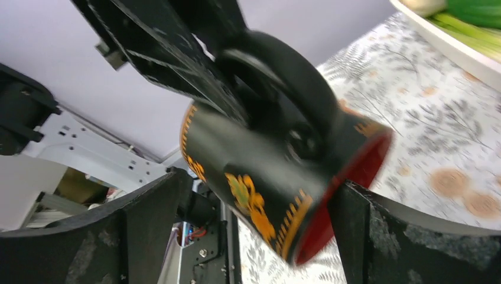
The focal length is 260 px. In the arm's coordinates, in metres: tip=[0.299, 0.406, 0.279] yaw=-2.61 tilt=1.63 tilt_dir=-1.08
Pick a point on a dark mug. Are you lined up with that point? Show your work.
Dark mug: pixel (273, 165)
Where the gripper would land if lowered straight down: (251, 176)
Error right in the picture ≈ 0.021 m
Error up in the picture ≈ -0.006 m (as if seen from straight overhead; perspective puts the point's pixel above the landing spot)
Picture right, in the arm's axes = (cos(yaw), sin(yaw)) = (cos(-2.61), sin(-2.61)) = (-0.862, -0.507)
Picture up, in the arm's axes = (-sin(yaw), cos(yaw)) = (0.507, -0.862)
Move = error right · picture right + error up · picture up = 0.021 · (-0.862, -0.507) + (-0.006) · (0.507, -0.862) = (-0.021, -0.005) m
Target = tip + move = (0.299, 0.406) + (-0.021, -0.005) = (0.278, 0.401) m
Distance to move = √((-0.021)² + (-0.005)²) = 0.022 m
Lined up (within 0.02 m)? 0.022 ≥ 0.02, so no
